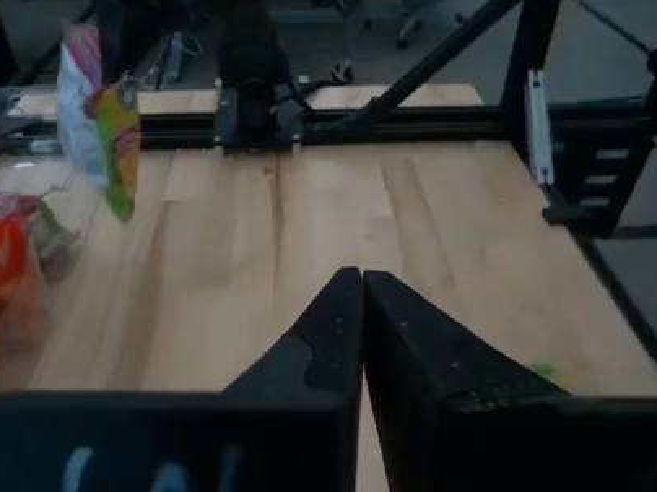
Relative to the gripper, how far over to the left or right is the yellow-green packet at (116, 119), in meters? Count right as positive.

-0.168

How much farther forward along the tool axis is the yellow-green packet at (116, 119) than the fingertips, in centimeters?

30.5

